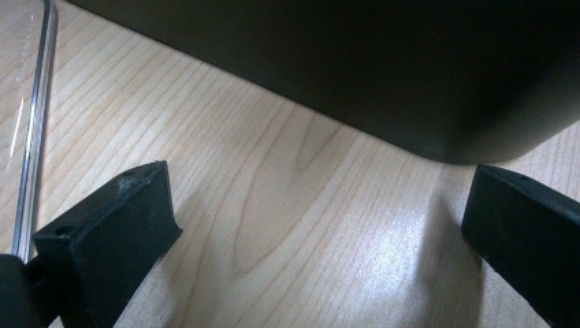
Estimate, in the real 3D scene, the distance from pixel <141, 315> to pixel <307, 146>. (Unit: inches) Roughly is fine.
3
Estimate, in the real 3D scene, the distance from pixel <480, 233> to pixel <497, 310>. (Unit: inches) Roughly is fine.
1
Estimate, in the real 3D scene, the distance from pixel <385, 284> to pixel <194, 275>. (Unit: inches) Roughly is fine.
2
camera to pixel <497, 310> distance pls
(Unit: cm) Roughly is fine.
8
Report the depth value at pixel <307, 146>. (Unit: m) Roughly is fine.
0.11
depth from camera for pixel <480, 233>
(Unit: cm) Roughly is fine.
8
